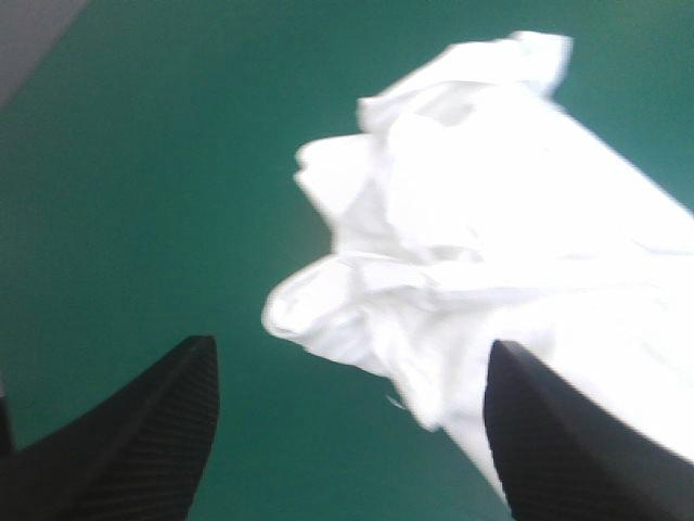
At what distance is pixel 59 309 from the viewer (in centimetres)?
44.6

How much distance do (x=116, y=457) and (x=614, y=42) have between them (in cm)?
27.7

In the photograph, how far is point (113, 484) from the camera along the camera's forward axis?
7.2 centimetres

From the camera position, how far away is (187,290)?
1.228ft

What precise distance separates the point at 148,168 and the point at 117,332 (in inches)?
5.08

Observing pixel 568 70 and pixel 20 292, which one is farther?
pixel 20 292

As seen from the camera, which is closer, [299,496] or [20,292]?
[299,496]

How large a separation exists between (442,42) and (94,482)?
296 millimetres

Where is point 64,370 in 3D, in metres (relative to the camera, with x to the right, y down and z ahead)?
(-0.221, 0.106, 0.424)

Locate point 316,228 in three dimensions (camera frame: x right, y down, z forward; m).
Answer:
(-0.018, -0.004, 0.330)

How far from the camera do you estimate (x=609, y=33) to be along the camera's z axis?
0.264 meters

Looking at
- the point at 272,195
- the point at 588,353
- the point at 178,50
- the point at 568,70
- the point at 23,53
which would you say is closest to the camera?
the point at 588,353

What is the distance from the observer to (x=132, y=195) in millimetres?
432

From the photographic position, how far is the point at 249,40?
15.82 inches

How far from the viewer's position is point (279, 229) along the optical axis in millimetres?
345

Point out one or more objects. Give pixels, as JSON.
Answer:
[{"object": "T-shirt", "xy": [488, 240]}]

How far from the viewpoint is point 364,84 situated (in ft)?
1.098

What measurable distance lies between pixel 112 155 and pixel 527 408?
44.1 centimetres
